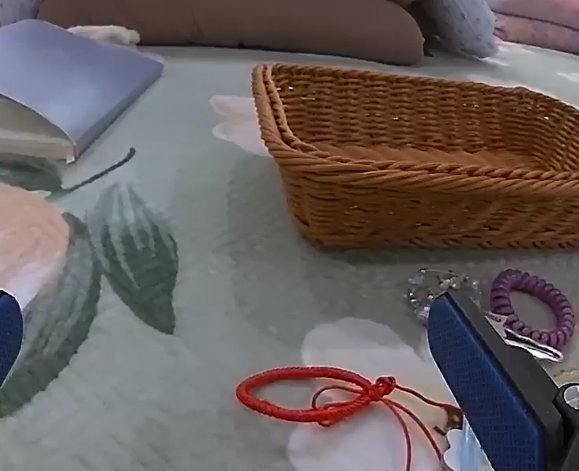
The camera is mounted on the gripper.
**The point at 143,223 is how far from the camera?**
It's about 10.9 in away.

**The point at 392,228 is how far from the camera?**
It's about 10.5 in away.

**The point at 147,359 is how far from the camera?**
It's about 7.7 in away.

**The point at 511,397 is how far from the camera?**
It's about 3.1 in away.

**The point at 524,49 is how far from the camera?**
It's about 44.8 in away.

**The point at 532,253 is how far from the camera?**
It's about 11.6 in away.

